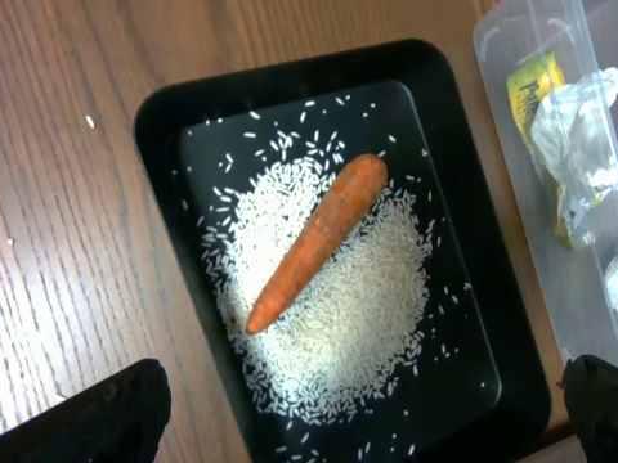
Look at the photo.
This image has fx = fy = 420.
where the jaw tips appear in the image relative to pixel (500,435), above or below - Above.
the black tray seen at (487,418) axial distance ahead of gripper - 14.0 centimetres.
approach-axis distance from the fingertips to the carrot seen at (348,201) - 16.0 centimetres.
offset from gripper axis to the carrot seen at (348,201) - Left 0.9 centimetres; down 2.1 centimetres.
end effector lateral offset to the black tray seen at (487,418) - Right 9.0 centimetres.
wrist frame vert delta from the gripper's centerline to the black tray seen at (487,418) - Down 18.1 centimetres.
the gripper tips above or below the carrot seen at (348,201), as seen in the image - Below.
